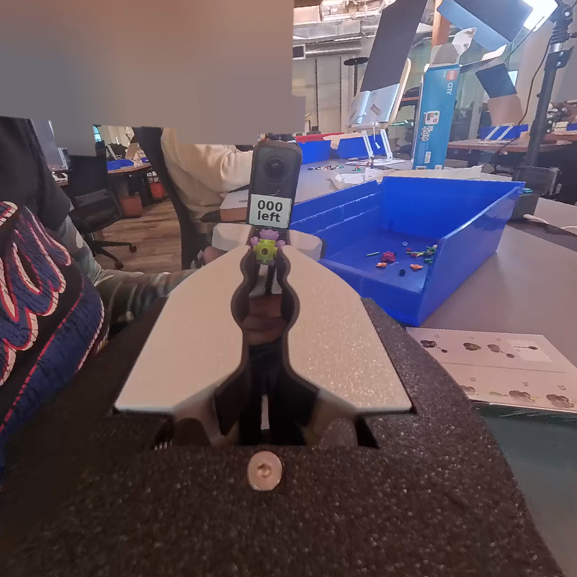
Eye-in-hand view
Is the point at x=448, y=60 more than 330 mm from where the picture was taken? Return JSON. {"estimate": true}
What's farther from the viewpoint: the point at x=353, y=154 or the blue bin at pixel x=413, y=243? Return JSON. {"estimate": "point at x=353, y=154"}
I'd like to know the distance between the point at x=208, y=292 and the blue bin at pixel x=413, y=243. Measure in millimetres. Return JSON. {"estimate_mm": 490}
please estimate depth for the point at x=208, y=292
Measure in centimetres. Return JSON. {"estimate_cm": 9.5}
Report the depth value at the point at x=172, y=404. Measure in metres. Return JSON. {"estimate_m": 0.065}
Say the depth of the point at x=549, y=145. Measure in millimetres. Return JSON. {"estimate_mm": 1891}
